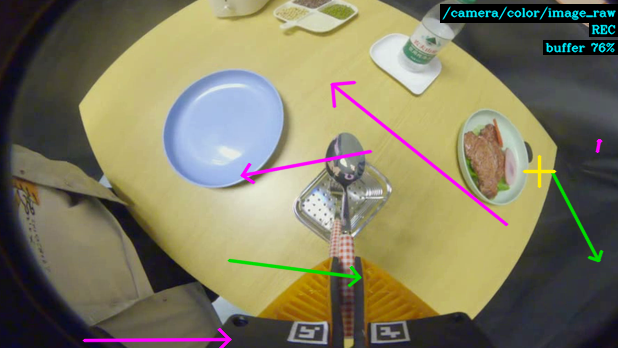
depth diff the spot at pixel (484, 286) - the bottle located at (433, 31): 61 millimeters
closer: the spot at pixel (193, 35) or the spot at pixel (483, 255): the spot at pixel (483, 255)
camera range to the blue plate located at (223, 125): 354 millimeters
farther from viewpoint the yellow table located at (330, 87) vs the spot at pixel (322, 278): the yellow table located at (330, 87)
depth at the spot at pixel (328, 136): 358 millimeters
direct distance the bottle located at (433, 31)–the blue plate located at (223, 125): 383 millimeters
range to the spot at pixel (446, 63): 381 millimeters
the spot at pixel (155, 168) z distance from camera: 358 millimeters
